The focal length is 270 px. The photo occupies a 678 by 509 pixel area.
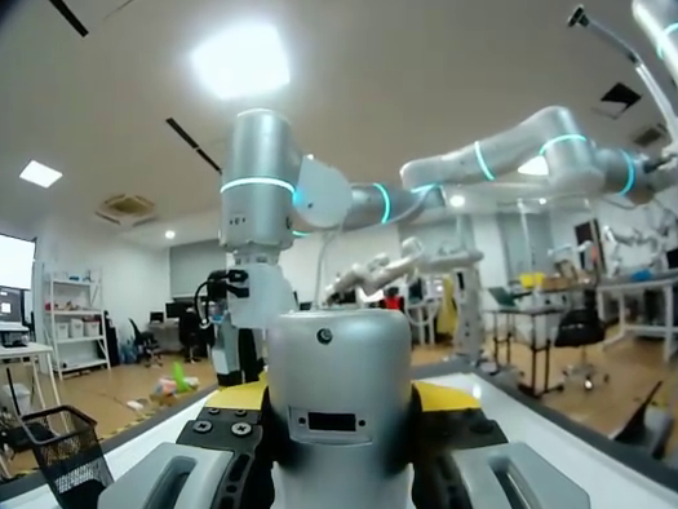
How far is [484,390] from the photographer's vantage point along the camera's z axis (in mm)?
413

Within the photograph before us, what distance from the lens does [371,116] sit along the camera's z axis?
7.934 feet

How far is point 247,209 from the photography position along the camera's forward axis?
0.31m

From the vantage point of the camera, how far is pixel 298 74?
178.9 cm

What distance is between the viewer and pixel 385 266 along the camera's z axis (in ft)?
5.28

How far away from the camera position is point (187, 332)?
4.35 m

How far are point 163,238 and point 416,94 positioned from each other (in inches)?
199.90

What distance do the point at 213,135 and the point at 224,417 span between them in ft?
9.42

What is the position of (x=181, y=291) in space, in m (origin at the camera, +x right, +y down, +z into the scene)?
(-3.208, 0.714, 4.881)

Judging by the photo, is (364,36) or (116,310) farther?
(116,310)

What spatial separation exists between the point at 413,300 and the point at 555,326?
9.909 feet

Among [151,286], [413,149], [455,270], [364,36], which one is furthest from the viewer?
[151,286]

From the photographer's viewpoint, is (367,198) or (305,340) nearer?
(305,340)

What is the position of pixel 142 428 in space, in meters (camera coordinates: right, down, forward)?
(-0.337, 0.287, 0.302)

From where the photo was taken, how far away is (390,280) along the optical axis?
5.284 feet

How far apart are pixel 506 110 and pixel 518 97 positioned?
9.51 inches

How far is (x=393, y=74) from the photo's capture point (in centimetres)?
184.6
